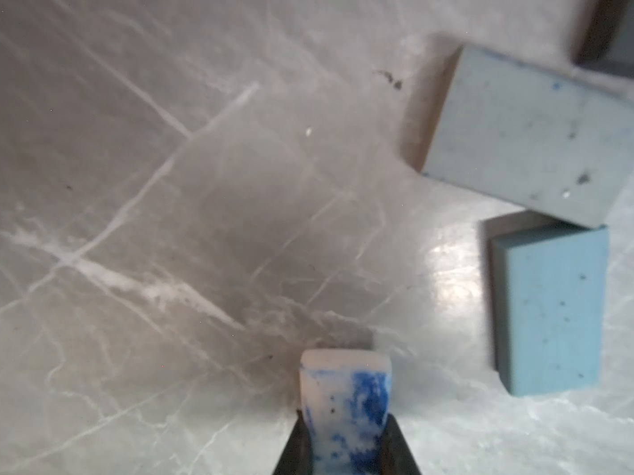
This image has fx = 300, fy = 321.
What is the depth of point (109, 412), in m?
0.11
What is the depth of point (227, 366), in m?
0.10
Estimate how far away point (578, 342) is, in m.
0.08
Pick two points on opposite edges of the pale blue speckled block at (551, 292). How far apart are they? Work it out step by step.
True size ~ 4.6 cm
Edge pixels: (548, 227), (557, 391)
Apparent size = sqrt((557 - 548)**2 + (391 - 227)**2) = 164 px
